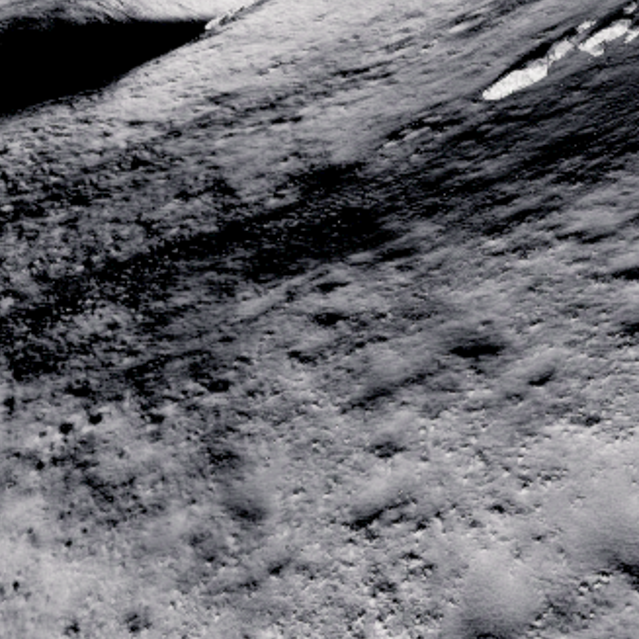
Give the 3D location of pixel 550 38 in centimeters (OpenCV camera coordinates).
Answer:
(736, -899, 1852)

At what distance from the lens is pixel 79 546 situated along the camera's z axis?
38.2 ft

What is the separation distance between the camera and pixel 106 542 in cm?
1124

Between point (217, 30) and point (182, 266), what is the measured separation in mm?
34562

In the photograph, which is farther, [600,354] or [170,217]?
[170,217]

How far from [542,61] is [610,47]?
1.95 m

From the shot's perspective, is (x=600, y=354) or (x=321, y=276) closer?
(x=600, y=354)

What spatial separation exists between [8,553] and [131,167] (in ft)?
82.2

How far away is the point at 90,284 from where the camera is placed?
23.2 metres

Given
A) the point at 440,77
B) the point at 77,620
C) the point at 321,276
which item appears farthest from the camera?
the point at 440,77

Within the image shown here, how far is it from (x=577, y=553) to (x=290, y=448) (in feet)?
16.7

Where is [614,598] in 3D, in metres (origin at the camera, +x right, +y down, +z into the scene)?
(2.68, 2.51, 5.52)

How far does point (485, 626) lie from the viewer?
615cm

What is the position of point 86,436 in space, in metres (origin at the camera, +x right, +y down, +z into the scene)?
(-4.92, 2.47, 14.66)

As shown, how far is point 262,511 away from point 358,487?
1.72m

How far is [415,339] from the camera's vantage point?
33.5 feet

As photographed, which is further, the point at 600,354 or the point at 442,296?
the point at 442,296

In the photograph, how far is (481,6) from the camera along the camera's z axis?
2667 centimetres

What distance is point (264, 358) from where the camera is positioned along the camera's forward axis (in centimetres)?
1287

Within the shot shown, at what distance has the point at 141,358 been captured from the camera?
1635cm

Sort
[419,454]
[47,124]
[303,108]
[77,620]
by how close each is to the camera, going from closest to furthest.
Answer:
[419,454] < [77,620] < [303,108] < [47,124]

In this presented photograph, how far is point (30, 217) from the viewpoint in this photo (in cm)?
3347

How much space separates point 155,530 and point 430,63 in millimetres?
21135
